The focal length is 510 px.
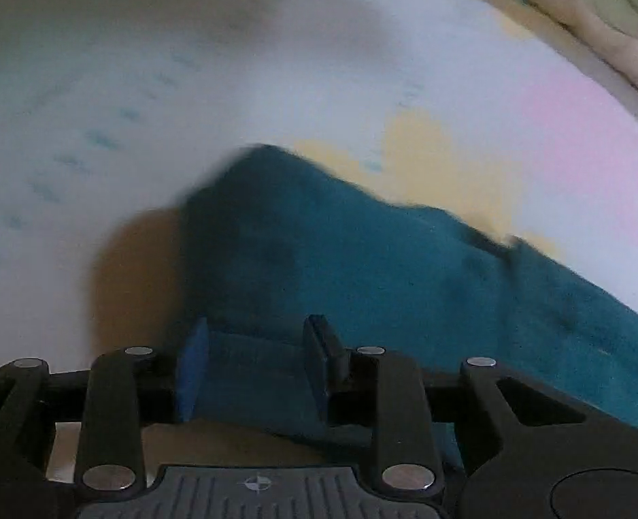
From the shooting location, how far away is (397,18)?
527mm

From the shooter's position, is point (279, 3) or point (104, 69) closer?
point (104, 69)

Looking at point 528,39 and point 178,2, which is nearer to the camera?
point 178,2

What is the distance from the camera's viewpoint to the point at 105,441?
6.8 cm

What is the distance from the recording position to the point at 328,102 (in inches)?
16.36

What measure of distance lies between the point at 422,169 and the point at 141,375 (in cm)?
35.7

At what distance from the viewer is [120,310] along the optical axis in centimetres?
26.2

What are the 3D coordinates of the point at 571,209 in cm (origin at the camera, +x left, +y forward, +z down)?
(-25.7, 46.7, -4.4)

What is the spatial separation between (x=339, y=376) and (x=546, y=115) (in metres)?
0.541

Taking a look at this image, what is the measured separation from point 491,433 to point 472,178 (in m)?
0.386

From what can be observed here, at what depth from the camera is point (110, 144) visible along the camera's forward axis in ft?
1.028

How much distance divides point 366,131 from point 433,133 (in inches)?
2.82

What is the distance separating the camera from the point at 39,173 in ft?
0.925

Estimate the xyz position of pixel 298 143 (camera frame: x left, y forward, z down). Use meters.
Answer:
(0.015, 0.379, -0.088)

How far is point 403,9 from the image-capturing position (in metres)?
0.542

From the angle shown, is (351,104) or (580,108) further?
(580,108)

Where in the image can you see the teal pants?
[384, 261]

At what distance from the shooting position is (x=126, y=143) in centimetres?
31.9

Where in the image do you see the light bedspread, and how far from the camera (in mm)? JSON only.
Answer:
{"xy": [24, 139], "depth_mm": 289}
